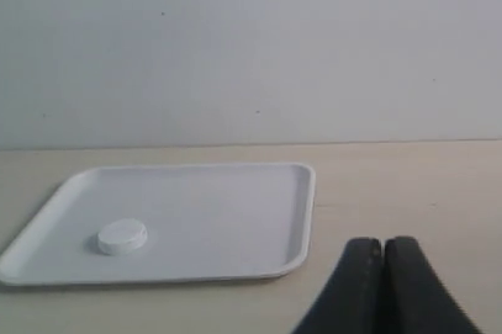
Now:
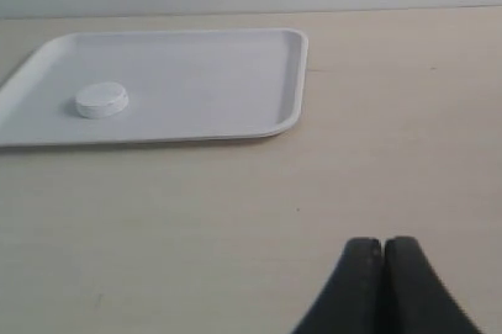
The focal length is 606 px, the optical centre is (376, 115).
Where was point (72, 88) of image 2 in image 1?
[94, 225]
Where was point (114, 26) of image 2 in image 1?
[133, 158]
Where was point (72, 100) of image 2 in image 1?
[94, 237]
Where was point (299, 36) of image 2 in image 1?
[307, 170]
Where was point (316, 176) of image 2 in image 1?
hidden
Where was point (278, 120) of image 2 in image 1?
[286, 258]
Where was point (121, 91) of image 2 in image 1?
[140, 229]
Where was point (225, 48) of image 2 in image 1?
[237, 182]
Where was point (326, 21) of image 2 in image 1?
[332, 154]
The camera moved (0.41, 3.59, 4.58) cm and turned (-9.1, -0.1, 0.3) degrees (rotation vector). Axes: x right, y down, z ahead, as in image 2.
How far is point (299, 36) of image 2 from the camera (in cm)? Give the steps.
Same point in image 1: (307, 170)
Lens distortion: small
With the camera's turn undone = (307, 170) rotated by (9.1, 0.1, -0.3) degrees = (308, 74)
Shift in y = 74 - 36 = 38 px
Pixels from centre = 74 - 115 = -41 px
Depth = (focal length * move down - pixels from centre * move ahead) / shift = (606 * 3.59 - (-41) * 4.58) / 38 = (2175.54 - (-187.78)) / 38 = 2363.32 / 38 = 62.2 cm
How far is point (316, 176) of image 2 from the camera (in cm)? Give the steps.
Same point in image 1: hidden, so can't triangulate
Depth: about 43.4 cm
